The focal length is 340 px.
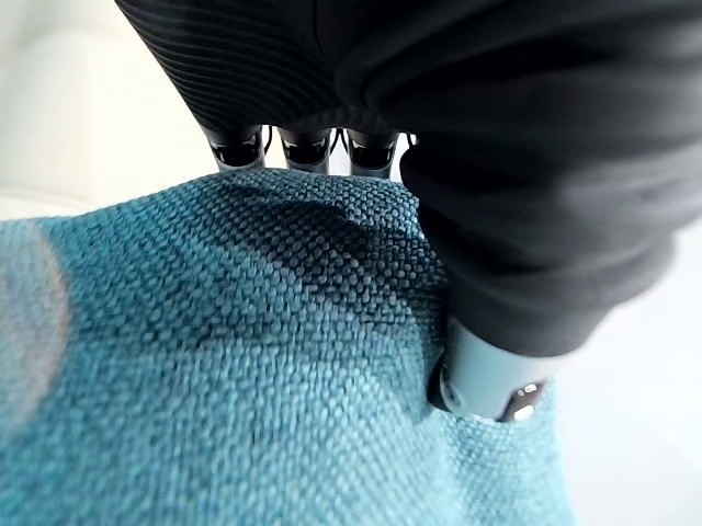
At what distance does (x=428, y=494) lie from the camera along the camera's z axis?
0.089 metres

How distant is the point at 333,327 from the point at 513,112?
0.191 ft

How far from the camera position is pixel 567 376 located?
282 mm

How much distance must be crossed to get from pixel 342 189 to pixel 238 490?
0.082m

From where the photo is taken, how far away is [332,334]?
84 millimetres

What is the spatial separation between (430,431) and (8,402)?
0.317 ft

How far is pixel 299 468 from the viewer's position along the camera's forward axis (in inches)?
2.86

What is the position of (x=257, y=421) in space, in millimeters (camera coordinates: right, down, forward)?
(-22, 30, 74)

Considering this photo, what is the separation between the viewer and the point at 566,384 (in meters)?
0.281

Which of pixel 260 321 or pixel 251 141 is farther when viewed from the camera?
pixel 251 141

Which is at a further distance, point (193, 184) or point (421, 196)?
point (193, 184)

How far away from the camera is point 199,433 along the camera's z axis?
72 mm

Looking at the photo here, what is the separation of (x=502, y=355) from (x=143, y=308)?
0.273ft

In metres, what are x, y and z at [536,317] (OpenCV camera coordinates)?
(0.033, 0.006, 0.064)

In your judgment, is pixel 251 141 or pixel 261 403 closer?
pixel 261 403

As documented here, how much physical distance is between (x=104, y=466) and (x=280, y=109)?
90 millimetres

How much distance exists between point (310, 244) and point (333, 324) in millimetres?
23

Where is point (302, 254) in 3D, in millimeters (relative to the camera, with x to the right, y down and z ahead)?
(-15, -7, 91)

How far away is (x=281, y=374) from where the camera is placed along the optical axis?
0.256ft

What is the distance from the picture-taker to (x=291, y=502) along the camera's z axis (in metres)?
0.070

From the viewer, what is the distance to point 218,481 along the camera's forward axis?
0.069 metres
